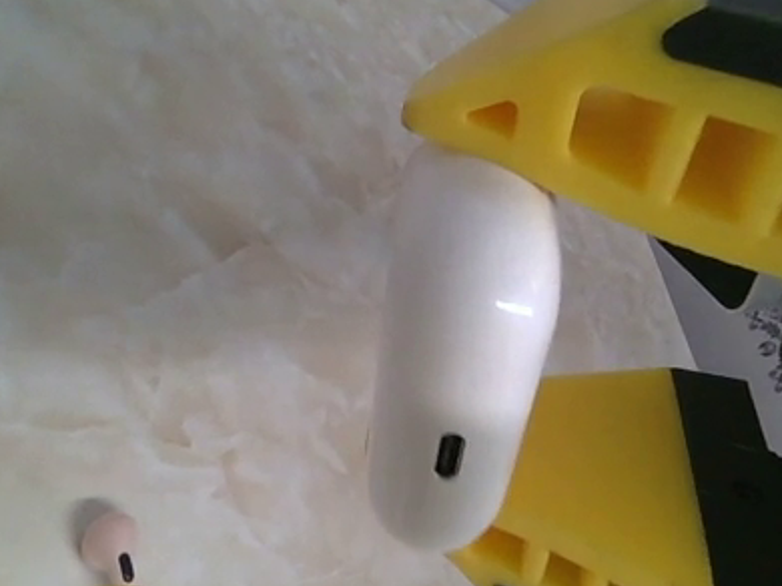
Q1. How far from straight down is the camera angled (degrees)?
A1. 56

